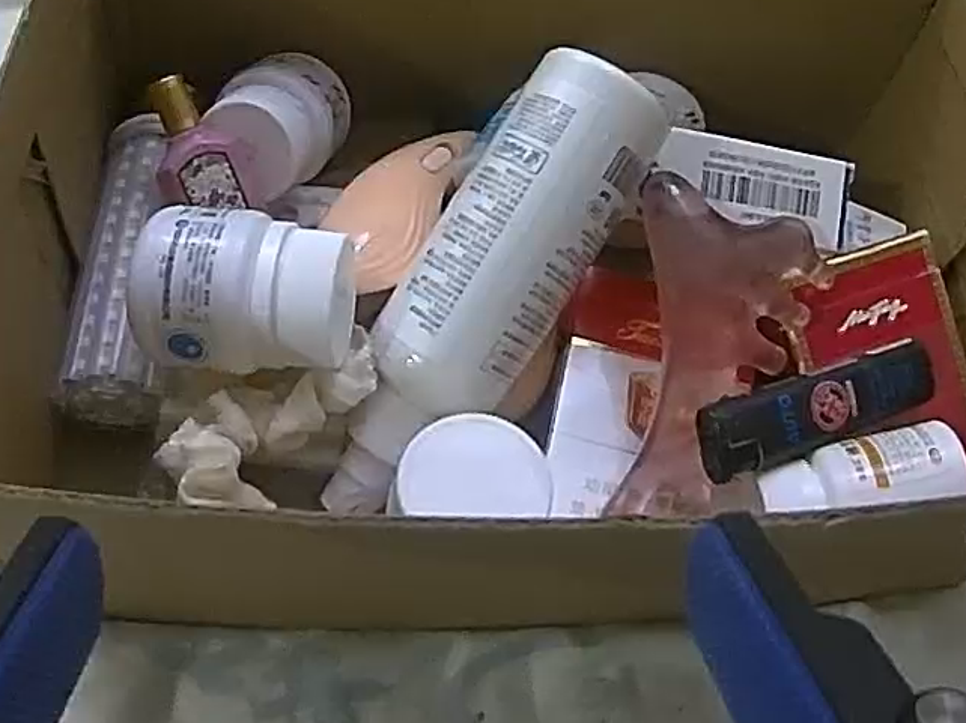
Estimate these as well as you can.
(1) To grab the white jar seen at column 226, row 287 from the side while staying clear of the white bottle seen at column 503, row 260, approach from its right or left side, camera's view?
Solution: Left
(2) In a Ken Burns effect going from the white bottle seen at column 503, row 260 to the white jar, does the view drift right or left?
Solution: Left
